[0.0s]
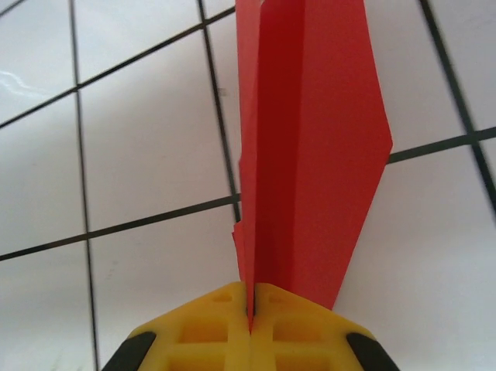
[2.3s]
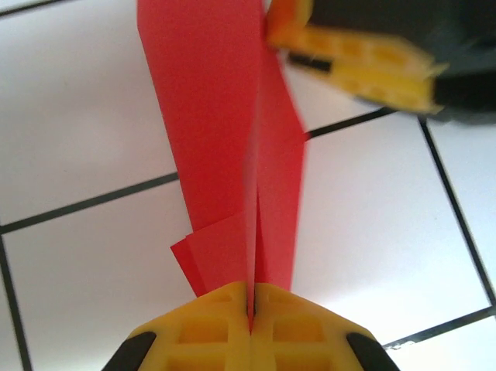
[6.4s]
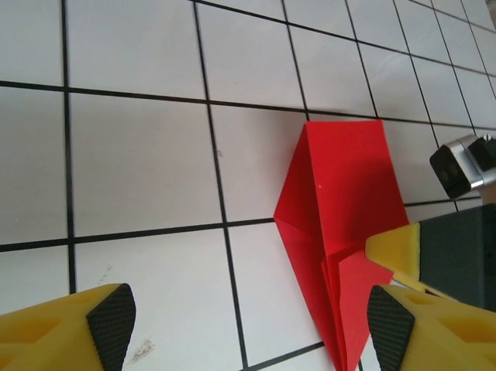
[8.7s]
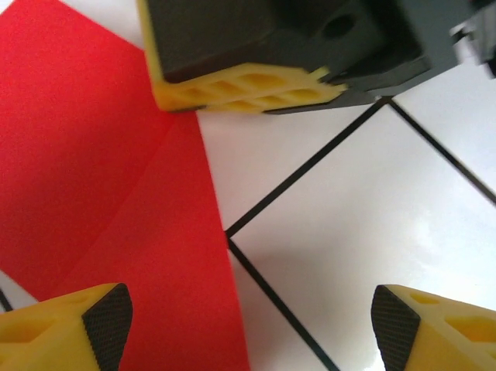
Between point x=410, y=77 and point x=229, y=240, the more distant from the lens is point x=229, y=240.
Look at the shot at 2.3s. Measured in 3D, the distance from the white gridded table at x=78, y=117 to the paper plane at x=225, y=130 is 68 mm.
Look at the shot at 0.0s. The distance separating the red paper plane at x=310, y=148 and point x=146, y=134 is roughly 95 mm.
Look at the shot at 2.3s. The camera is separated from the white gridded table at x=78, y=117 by 140 mm.
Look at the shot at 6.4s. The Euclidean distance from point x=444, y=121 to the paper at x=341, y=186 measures 268 mm.
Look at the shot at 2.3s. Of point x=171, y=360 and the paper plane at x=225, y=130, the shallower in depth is point x=171, y=360.
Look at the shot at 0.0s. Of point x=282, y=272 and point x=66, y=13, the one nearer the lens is point x=282, y=272.
